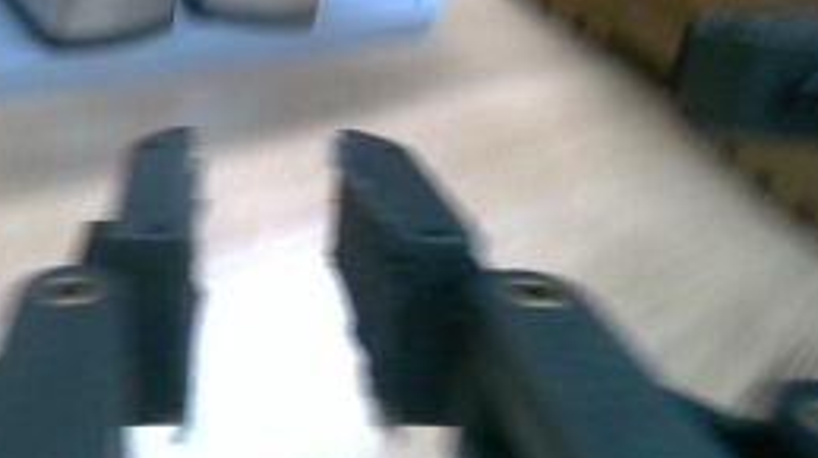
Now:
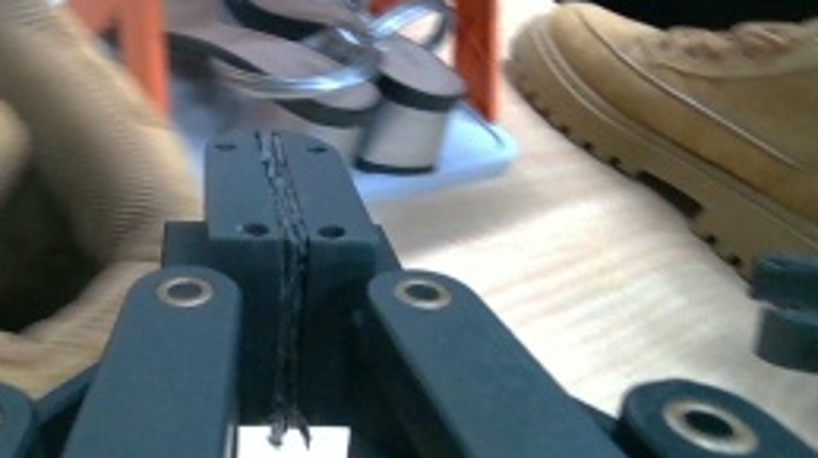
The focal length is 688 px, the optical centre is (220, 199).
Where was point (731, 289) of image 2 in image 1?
[723, 190]
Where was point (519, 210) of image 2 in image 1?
[440, 86]
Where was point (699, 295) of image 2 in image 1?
[675, 194]
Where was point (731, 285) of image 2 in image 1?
[718, 187]
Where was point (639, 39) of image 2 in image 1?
out of view
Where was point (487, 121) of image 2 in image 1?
out of view
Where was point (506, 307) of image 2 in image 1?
hidden
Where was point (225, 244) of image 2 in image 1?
on the gripper
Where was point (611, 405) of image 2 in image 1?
hidden
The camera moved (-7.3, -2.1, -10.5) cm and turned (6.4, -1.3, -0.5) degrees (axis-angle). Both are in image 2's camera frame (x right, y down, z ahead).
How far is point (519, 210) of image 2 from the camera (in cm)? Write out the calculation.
Match in image 1: (440, 86)
Lens distortion: small
With the camera's turn undone = (440, 86) rotated by (-6.4, 1.3, 0.5) degrees = (455, 165)
Parallax in x = 455 - 519 = -64 px
Pixels from centre = 455 - 220 = 235 px
Depth = (focal length * move right - pixels from centre * move ahead) / parallax = (688 * (-7.3) - 235 * (-10.5)) / (-64) = (-5022.4 - (-2467.5)) / (-64) = -2554.9 / (-64) = 39.9 cm
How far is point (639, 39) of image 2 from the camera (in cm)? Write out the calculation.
Match in image 1: out of view, so can't triangulate
Depth: about 44.5 cm
